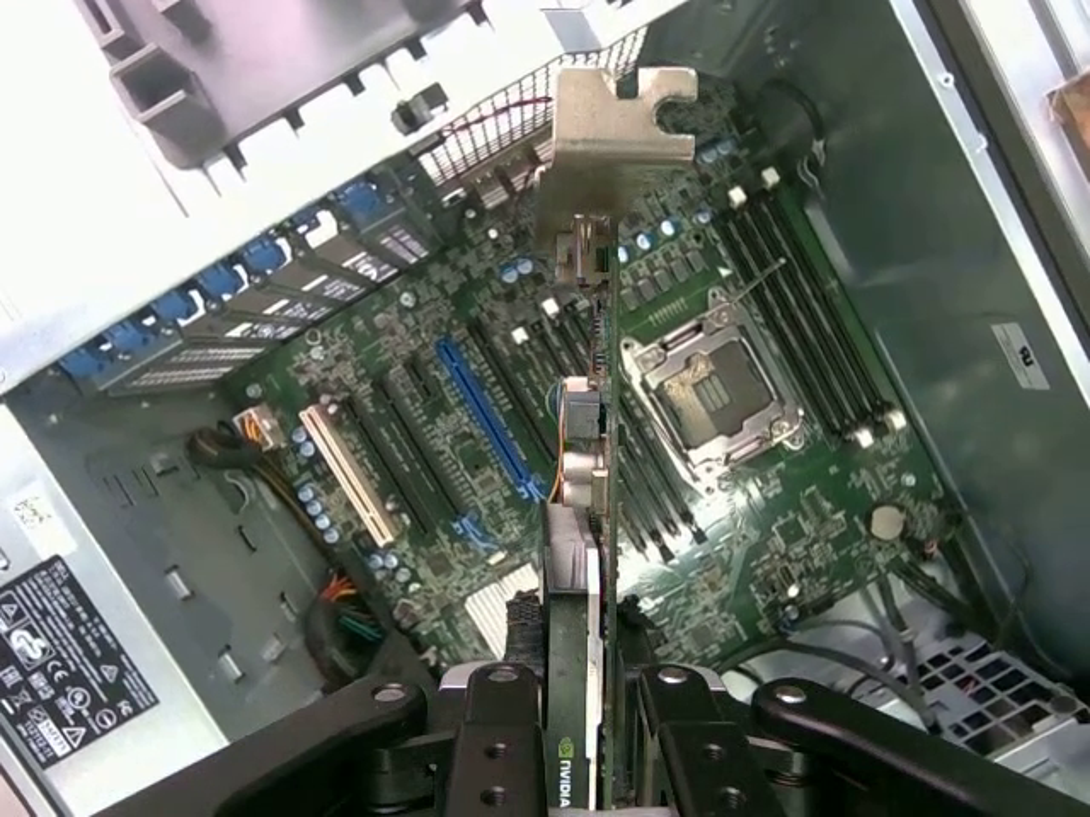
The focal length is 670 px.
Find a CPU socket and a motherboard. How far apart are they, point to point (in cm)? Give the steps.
CPU socket: at (712, 390), depth ≈ 37.2 cm
Motherboard: at (777, 475), depth ≈ 37.8 cm
Difference in the image plane ≈ 6.1 cm
Depth difference = 37.8 − 37.2 = 0.6 cm
Distance = √(difference in the image plane² + depth difference²) = √(6.1² + 0.6²) = 6.1 cm
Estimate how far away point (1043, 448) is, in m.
0.279
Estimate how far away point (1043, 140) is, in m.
0.389
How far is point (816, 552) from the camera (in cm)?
38.3
